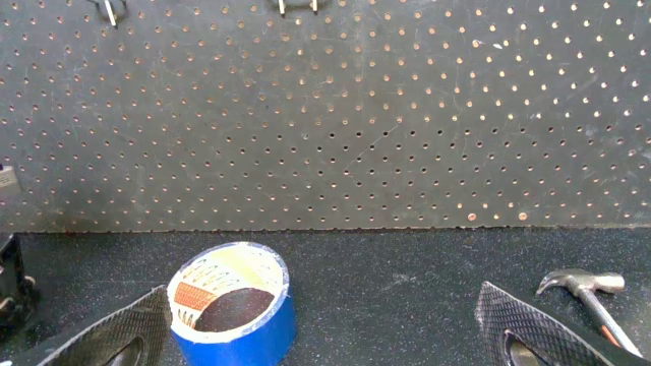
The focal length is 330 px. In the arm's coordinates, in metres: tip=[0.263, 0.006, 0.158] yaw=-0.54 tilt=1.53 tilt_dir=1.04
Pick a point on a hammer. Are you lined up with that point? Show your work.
Hammer: pixel (583, 289)
Spot straight below the gripper: below the image
Gap right in the image: about 0.195 m
Gap up in the image: about 0.117 m
Image right, in the arm's axes = (cos(yaw), sin(yaw)) = (cos(-0.54), sin(-0.54)) = (0.858, -0.514)
Image up, in the arm's axes = (-sin(yaw), cos(yaw)) = (0.514, 0.858)
Move = gap right * image right + gap up * image up = 0.195 * (0.858, -0.514) + 0.117 * (0.514, 0.858) = (0.227, 0.000) m
Goal = tip + move = (0.263, 0.006) + (0.227, 0.000) = (0.490, 0.006) m
Length of the move = sqrt(0.227^2 + 0.000^2) = 0.227 m
Lined up (within 0.02 m)? 0.227 >= 0.02, so no
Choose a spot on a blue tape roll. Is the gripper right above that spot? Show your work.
Blue tape roll: pixel (234, 302)
Spot straight below the gripper: below the image
Gap right in the image: about -0.088 m
Gap up in the image: about 0.124 m
Image right, in the arm's axes = (cos(yaw), sin(yaw)) = (cos(-0.54), sin(-0.54)) = (0.858, -0.514)
Image up, in the arm's axes = (-sin(yaw), cos(yaw)) = (0.514, 0.858)
Move = gap right * image right + gap up * image up = -0.088 * (0.858, -0.514) + 0.124 * (0.514, 0.858) = (-0.012, 0.152) m
Goal = tip + move = (0.263, 0.006) + (-0.012, 0.152) = (0.251, 0.158) m
Length of the move = sqrt((-0.012)^2 + 0.152^2) = 0.152 m
Lined up (within 0.02 m)? 0.152 >= 0.02, so no
